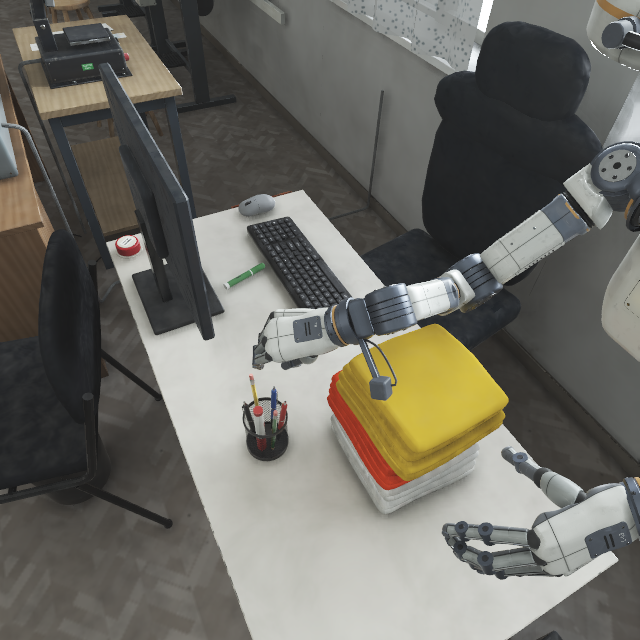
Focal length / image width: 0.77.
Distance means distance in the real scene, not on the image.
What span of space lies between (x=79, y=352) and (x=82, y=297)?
0.169 meters

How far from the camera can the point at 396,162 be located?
241.9cm

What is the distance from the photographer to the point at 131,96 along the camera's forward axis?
1875 mm

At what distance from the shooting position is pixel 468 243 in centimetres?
159.9

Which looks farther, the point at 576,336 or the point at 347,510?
the point at 576,336

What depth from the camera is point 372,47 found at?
2287 mm

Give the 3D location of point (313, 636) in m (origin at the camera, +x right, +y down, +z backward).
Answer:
(-0.010, 0.484, -0.761)

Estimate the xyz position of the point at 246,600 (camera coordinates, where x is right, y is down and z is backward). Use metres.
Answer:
(-0.117, 0.446, -0.790)

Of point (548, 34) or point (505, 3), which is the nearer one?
point (548, 34)

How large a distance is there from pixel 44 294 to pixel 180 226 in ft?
1.470

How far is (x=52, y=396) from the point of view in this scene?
1345 mm

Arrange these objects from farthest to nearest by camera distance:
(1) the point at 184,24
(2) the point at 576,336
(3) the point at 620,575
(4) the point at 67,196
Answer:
1. (1) the point at 184,24
2. (4) the point at 67,196
3. (2) the point at 576,336
4. (3) the point at 620,575

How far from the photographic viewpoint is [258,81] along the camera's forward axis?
11.952 feet

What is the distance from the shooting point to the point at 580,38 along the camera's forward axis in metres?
1.408

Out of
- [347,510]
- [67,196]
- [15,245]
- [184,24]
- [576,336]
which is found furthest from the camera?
[184,24]

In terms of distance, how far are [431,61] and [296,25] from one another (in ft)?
4.230

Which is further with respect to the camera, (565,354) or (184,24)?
(184,24)

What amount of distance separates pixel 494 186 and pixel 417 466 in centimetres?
97.1

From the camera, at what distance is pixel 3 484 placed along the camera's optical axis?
1197mm

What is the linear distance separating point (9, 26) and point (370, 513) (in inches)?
211.59

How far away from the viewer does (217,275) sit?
1284 millimetres

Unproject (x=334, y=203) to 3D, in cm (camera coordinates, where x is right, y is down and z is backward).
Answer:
(8.1, -65.2, -278.3)

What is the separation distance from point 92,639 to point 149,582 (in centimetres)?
19.1
